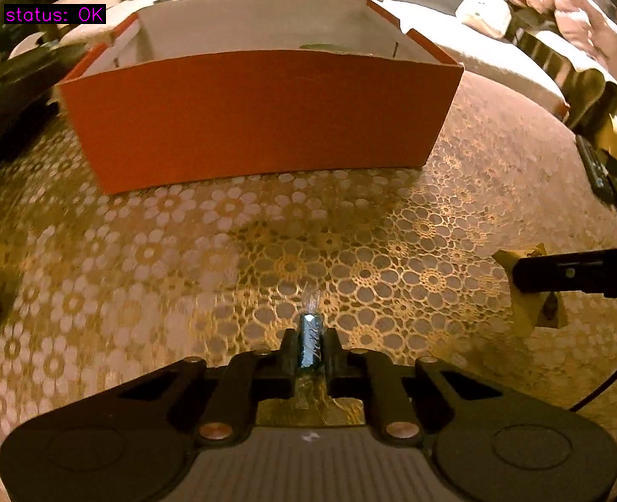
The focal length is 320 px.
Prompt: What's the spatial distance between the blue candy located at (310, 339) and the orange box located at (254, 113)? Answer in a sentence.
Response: Measured in 3D, the distance from the blue candy located at (310, 339) to the orange box located at (254, 113) is 0.147 m.

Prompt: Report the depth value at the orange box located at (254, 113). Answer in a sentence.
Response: The orange box located at (254, 113) appears at a camera distance of 0.195 m.

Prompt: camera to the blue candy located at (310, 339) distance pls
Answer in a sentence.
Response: The blue candy located at (310, 339) appears at a camera distance of 0.131 m.

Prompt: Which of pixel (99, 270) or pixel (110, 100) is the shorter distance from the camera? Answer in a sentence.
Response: Of pixel (99, 270) and pixel (110, 100), the camera is closer to pixel (110, 100).

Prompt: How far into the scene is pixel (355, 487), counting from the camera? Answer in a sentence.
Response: In this image, the depth of pixel (355, 487) is roughly 0.043 m.

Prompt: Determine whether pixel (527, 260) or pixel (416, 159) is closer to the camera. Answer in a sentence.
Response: Between pixel (527, 260) and pixel (416, 159), the one more in the foreground is pixel (527, 260).

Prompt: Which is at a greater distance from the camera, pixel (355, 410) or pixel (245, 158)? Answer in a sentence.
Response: Between pixel (355, 410) and pixel (245, 158), the one lying at greater depth is pixel (245, 158).

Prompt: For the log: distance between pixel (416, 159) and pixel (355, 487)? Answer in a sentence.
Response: The direct distance between pixel (416, 159) and pixel (355, 487) works out to 0.265 m.

